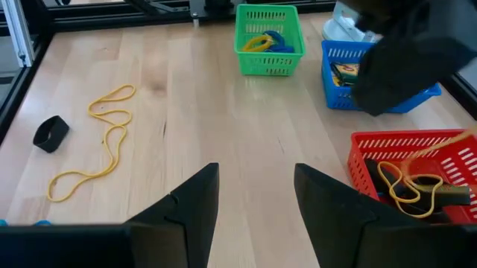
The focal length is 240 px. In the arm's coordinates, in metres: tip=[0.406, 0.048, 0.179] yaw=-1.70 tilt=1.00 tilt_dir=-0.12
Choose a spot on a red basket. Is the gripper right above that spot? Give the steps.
Red basket: at (449, 162)
Where the gripper would land: (249, 255)
Error right in the picture ≈ 0.264 m
Error up in the picture ≈ 0.107 m
Picture right, in the arm's axes = (cos(yaw), sin(yaw)) = (cos(-1.70), sin(-1.70)) = (-0.129, -0.992)
Picture up, in the arm's axes = (-sin(yaw), cos(yaw)) = (0.992, -0.129)
Move = error right × picture right + error up × picture up = 0.264 × (-0.129, -0.992) + 0.107 × (0.992, -0.129) = (0.072, -0.276) m
Target = tip + move = (0.406, 0.048) + (0.072, -0.276) = (0.478, -0.228) m
Length of the move = √(0.072² + (-0.276)²) = 0.285 m
Lined up (within 0.02 m)? 0.285 ≥ 0.02, so no
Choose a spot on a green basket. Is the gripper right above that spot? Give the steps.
Green basket: at (261, 18)
Where the gripper would land: (249, 255)
Error right in the picture ≈ 0.033 m
Error up in the picture ≈ 0.421 m
Picture right, in the arm's axes = (cos(yaw), sin(yaw)) = (cos(-1.70), sin(-1.70)) = (-0.129, -0.992)
Picture up, in the arm's axes = (-sin(yaw), cos(yaw)) = (0.992, -0.129)
Move = error right × picture right + error up × picture up = 0.033 × (-0.129, -0.992) + 0.421 × (0.992, -0.129) = (0.413, -0.087) m
Target = tip + move = (0.406, 0.048) + (0.413, -0.087) = (0.819, -0.039) m
Length of the move = √(0.413² + (-0.087)²) = 0.422 m
Lined up (within 0.02 m)? 0.422 ≥ 0.02, so no
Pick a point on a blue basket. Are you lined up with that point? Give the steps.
Blue basket: at (343, 52)
Where the gripper would land: (249, 255)
Error right in the picture ≈ 0.166 m
Error up in the picture ≈ 0.304 m
Picture right, in the arm's axes = (cos(yaw), sin(yaw)) = (cos(-1.70), sin(-1.70)) = (-0.129, -0.992)
Picture up, in the arm's axes = (-sin(yaw), cos(yaw)) = (0.992, -0.129)
Move = error right × picture right + error up × picture up = 0.166 × (-0.129, -0.992) + 0.304 × (0.992, -0.129) = (0.280, -0.204) m
Target = tip + move = (0.406, 0.048) + (0.280, -0.204) = (0.686, -0.156) m
Length of the move = √(0.280² + (-0.204)²) = 0.346 m
Lined up (within 0.02 m)? 0.346 ≥ 0.02, so no
